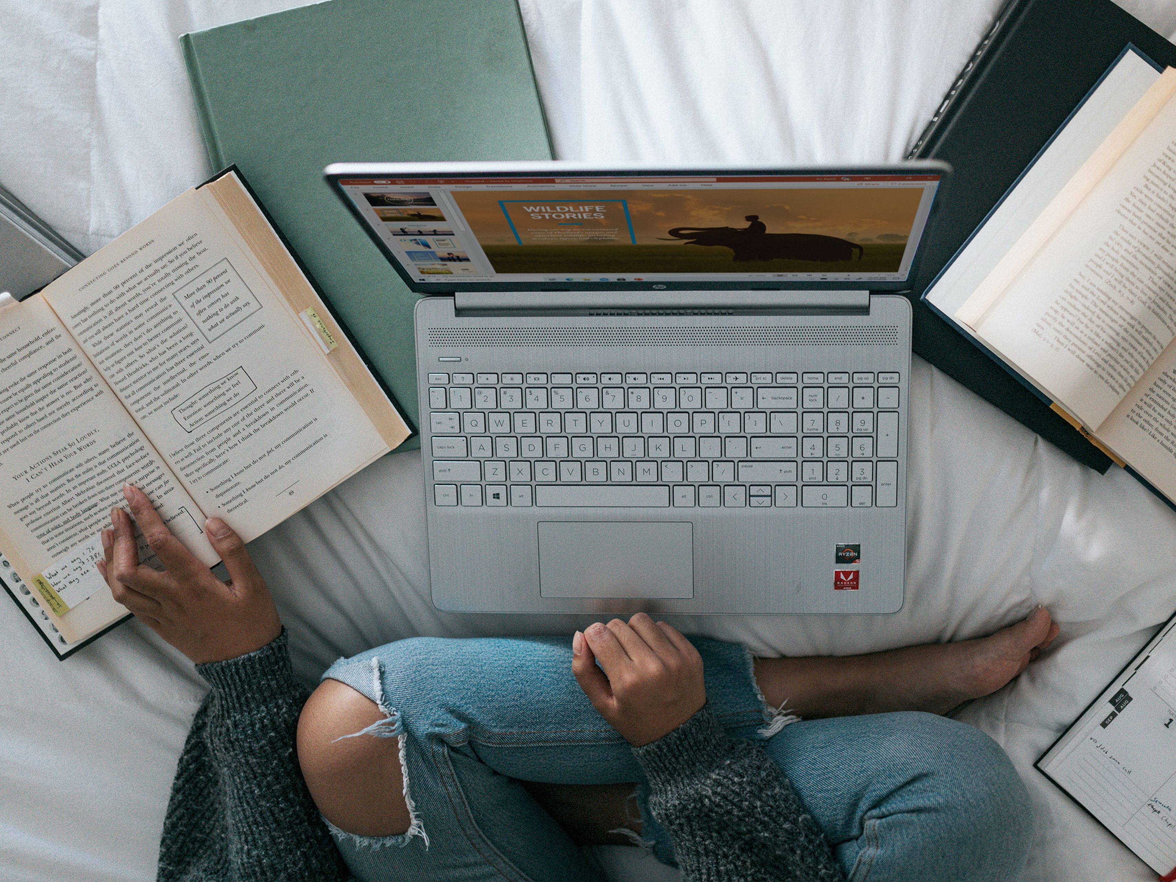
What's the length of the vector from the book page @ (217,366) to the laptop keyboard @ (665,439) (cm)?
33.6 centimetres
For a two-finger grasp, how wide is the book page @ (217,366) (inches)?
5.5 inches
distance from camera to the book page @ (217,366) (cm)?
74.9 centimetres
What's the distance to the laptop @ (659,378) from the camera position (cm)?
72.3 centimetres
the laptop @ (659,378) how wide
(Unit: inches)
14.0 inches
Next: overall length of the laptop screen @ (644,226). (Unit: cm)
35.2 centimetres
